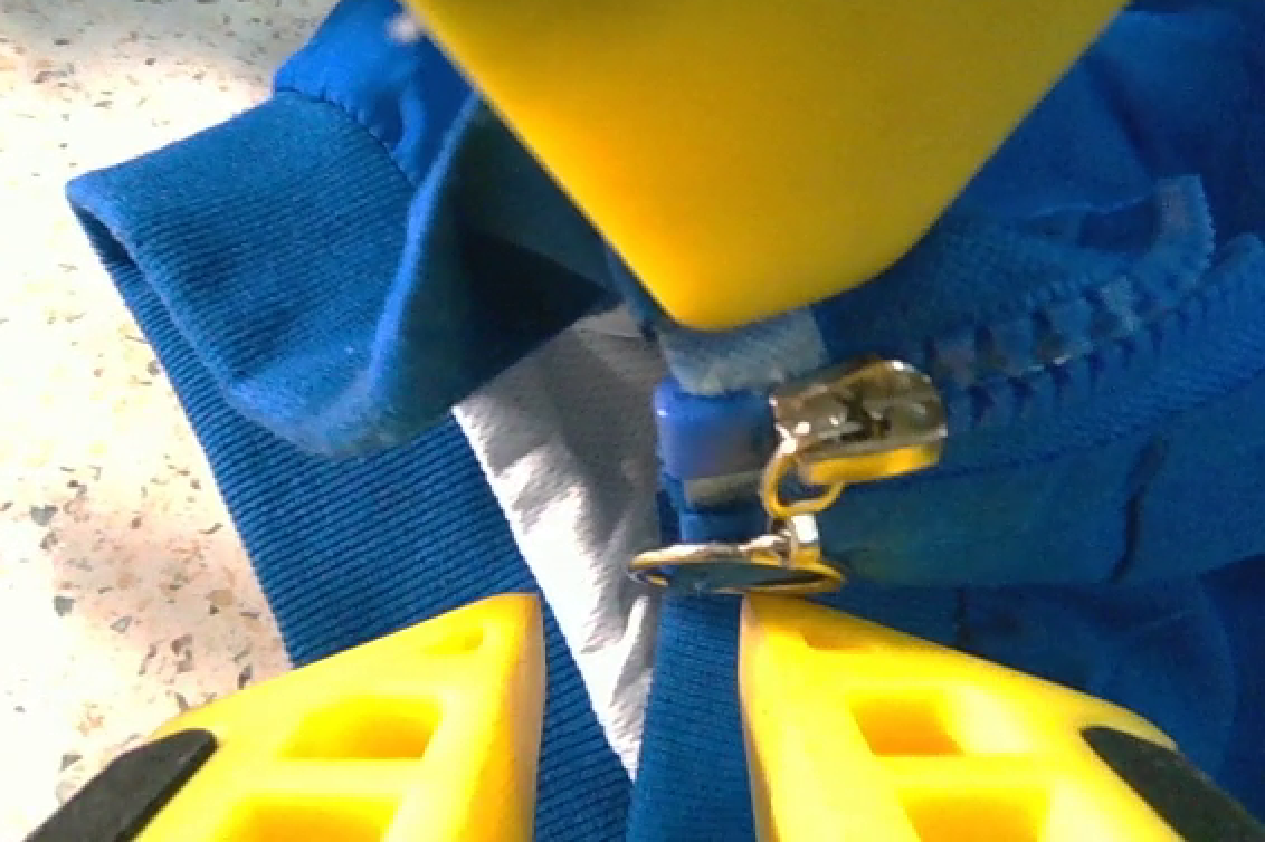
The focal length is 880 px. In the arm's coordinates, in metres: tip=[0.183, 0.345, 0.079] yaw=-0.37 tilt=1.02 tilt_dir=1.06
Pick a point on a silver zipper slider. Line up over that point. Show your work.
Silver zipper slider: pixel (861, 409)
Where the gripper would land: (642, 639)
Error right in the image ≈ 0.006 m
Error up in the image ≈ 0.008 m
Image right, in the arm's axes = (cos(yaw), sin(yaw)) = (cos(-0.37), sin(-0.37)) = (0.932, -0.362)
Image up, in the arm's axes = (-sin(yaw), cos(yaw)) = (0.362, 0.932)
Move = error right × image right + error up × image up = 0.006 × (0.932, -0.362) + 0.008 × (0.362, 0.932) = (0.008, 0.005) m
Target = tip + move = (0.183, 0.345) + (0.008, 0.005) = (0.191, 0.350) m
Distance to move = √(0.008² + 0.005²) = 0.009 m
Already lined up (within 0.02 m)? 0.009 < 0.02, so yes
